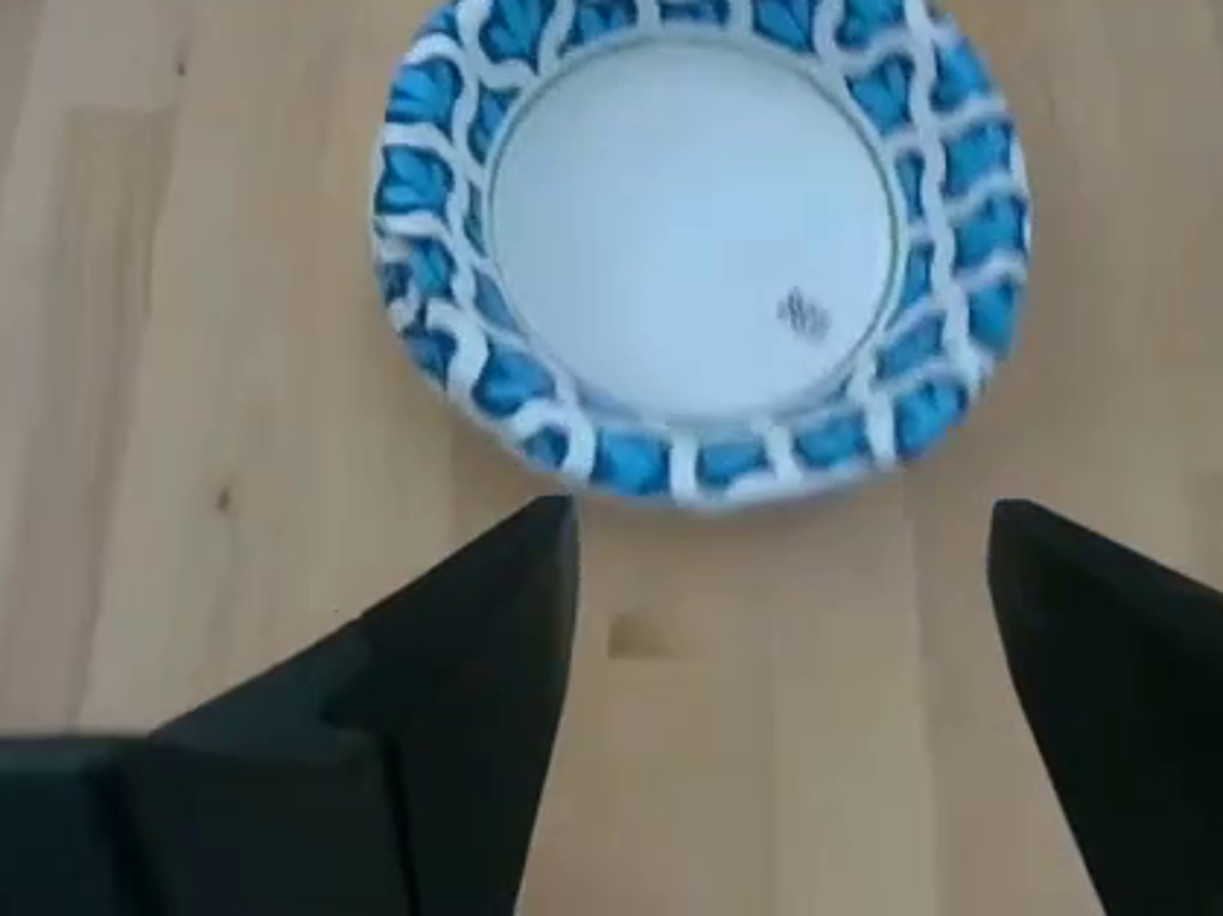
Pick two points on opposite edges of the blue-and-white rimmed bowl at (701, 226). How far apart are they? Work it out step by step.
True size ≈ 18.0 cm
Edges: (375, 205), (1028, 205)
Size in the image = 1028 - 375 = 653 px
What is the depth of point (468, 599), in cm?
7.7
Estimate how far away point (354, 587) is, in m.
0.269
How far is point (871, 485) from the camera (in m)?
0.295
